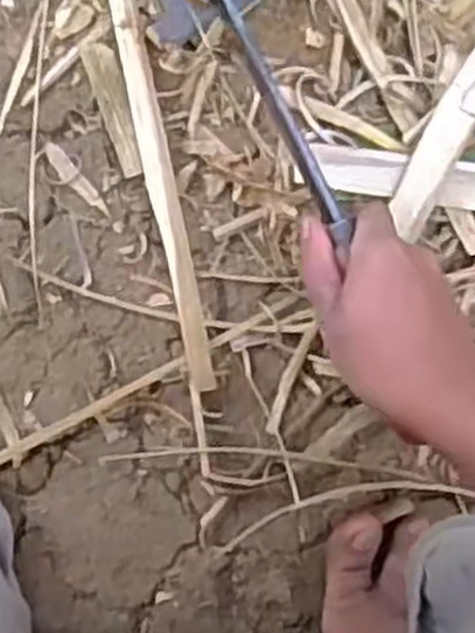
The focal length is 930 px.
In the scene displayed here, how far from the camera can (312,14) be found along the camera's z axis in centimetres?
58.6

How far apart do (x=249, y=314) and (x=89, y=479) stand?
0.486 ft

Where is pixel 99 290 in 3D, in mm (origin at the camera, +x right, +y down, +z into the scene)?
(-90, -18, 608)

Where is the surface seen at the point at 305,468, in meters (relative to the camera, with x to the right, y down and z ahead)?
(0.041, 0.093, 0.618)

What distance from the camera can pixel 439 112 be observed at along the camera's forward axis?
0.564m

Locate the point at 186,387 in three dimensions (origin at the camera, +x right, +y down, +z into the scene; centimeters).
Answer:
(-3.4, 4.3, 61.2)

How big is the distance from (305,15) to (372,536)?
326 mm

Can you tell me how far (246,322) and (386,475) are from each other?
0.129 metres

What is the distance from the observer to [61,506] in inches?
24.52

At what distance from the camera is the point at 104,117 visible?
1.924ft

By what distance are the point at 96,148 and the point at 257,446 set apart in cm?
21.5

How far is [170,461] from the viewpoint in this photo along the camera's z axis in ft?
2.042

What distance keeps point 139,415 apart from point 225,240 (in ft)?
0.415

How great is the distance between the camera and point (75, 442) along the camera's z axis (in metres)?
0.622

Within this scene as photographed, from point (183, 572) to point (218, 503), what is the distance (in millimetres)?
48

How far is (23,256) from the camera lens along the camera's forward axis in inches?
23.31

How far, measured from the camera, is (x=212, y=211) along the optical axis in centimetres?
60.0

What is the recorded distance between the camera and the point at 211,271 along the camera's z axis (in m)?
0.607
